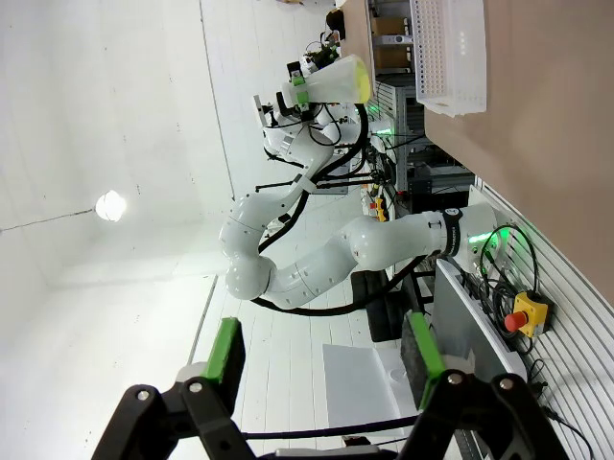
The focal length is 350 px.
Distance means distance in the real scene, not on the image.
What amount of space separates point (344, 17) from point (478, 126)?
5.866 feet

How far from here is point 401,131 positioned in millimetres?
1760

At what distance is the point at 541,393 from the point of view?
602 mm

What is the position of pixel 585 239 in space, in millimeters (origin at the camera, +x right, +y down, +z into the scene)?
(352, 5, 340)

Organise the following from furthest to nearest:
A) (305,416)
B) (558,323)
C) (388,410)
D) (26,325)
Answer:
(26,325) > (305,416) > (388,410) > (558,323)

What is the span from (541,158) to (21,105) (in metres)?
4.40

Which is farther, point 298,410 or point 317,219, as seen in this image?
point 317,219

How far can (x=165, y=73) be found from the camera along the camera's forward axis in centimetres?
325.3

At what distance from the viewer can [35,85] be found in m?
2.83

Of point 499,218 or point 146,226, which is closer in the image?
point 499,218

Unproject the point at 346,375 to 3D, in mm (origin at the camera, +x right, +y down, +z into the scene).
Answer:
(157, 569, 1328)

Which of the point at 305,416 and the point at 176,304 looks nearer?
the point at 305,416

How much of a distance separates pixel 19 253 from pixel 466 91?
420.6 cm

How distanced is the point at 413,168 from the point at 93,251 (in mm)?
3841

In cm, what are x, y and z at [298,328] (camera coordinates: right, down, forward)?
(-7.7, 77.8, 283.4)

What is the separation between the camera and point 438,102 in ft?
2.19

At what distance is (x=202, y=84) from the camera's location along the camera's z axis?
3.39 meters

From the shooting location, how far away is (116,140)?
3.56m

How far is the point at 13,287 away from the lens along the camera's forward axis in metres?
2.76

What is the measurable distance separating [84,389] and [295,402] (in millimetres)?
1660

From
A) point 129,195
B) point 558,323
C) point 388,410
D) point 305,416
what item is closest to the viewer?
point 558,323

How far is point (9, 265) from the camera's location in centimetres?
271.5

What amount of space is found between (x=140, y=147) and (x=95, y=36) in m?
1.46
